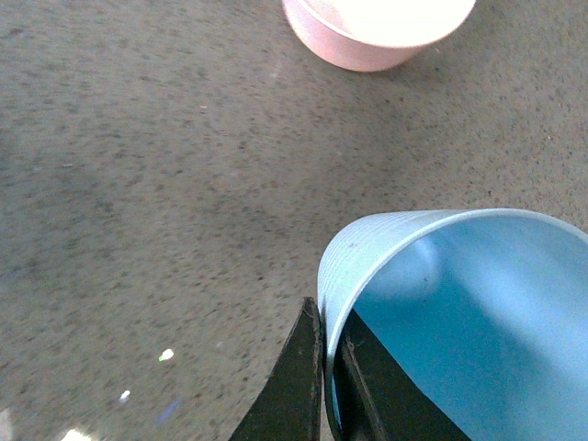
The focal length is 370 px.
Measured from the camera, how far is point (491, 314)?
0.434 ft

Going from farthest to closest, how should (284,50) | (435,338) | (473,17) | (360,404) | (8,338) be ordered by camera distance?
(473,17) > (284,50) > (8,338) > (435,338) > (360,404)

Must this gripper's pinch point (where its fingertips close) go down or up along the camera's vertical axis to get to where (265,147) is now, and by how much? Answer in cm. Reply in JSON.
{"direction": "up", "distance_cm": 6.8}

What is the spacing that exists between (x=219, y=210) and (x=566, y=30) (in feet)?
0.93

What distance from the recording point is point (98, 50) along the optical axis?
8.17 inches

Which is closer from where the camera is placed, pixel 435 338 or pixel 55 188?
pixel 435 338

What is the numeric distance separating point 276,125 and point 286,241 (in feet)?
0.23

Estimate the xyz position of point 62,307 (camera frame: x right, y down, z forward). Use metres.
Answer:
(-0.118, 0.042, 0.186)

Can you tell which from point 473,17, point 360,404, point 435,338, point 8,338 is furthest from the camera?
point 473,17

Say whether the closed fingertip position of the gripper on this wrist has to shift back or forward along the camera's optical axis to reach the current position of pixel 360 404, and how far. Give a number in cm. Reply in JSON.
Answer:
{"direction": "back", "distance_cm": 3.1}

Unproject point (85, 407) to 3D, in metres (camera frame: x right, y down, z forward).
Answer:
(-0.104, 0.091, 0.181)

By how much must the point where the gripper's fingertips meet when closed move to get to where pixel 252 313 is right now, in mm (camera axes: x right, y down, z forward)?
(-31, 26, 101)

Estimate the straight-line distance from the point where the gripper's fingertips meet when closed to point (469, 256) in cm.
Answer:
7.0

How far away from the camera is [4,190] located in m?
0.19

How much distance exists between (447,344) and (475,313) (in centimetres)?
1.6

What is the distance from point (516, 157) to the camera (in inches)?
9.62

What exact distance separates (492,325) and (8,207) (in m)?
0.23

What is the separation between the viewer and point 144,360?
0.618ft

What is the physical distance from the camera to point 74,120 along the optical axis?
20.0 centimetres

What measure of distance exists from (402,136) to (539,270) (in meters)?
0.14

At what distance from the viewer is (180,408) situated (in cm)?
18.8

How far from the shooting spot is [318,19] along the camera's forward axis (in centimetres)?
18.5

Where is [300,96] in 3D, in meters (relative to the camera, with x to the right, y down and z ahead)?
(0.004, -0.079, 0.224)

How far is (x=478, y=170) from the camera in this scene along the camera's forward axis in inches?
9.36

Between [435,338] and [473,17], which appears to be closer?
[435,338]

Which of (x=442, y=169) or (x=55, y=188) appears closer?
(x=55, y=188)

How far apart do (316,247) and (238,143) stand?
0.08 m
